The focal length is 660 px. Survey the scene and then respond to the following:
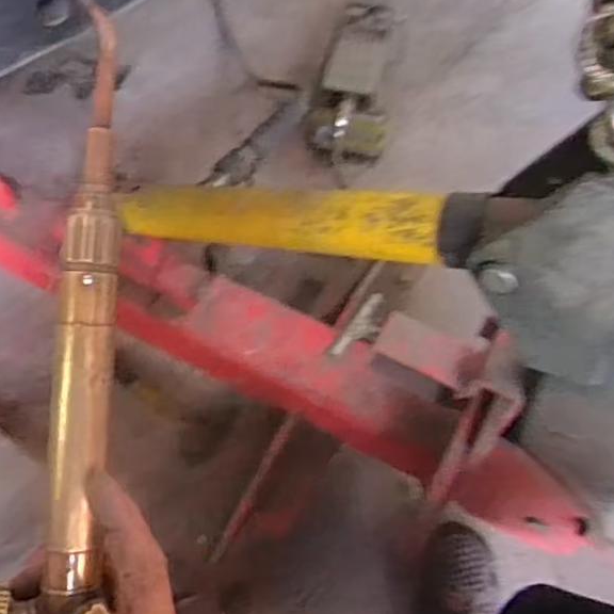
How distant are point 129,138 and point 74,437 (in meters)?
0.962

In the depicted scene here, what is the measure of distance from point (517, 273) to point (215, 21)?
115.0 cm

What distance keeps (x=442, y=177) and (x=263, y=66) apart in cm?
43.3

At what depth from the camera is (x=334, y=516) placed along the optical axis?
83.9 centimetres

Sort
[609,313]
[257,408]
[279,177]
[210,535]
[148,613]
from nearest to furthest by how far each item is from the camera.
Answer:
[148,613], [609,313], [210,535], [257,408], [279,177]

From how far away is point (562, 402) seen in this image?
549mm

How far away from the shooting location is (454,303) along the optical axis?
2.713ft

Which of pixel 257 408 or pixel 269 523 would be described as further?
pixel 257 408

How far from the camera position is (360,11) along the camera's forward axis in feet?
3.719

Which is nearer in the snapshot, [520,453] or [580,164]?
[580,164]

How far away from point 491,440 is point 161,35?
1.065 meters

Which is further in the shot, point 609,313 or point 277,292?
point 277,292

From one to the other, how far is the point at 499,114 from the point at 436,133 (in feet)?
0.399

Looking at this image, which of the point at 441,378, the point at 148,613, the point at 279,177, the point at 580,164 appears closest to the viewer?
the point at 148,613

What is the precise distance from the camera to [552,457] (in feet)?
2.018

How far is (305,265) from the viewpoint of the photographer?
1.043m

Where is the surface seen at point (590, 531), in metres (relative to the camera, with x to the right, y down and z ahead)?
(0.291, 0.231, 0.677)

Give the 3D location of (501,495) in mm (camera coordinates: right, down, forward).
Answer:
(205, 198, 693)

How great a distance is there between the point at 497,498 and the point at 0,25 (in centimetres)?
61.6

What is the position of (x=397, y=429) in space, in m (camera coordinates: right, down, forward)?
(0.104, 0.141, 0.759)

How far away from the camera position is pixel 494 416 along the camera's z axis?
2.006 feet

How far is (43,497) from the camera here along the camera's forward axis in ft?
2.959

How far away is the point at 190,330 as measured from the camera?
2.596ft
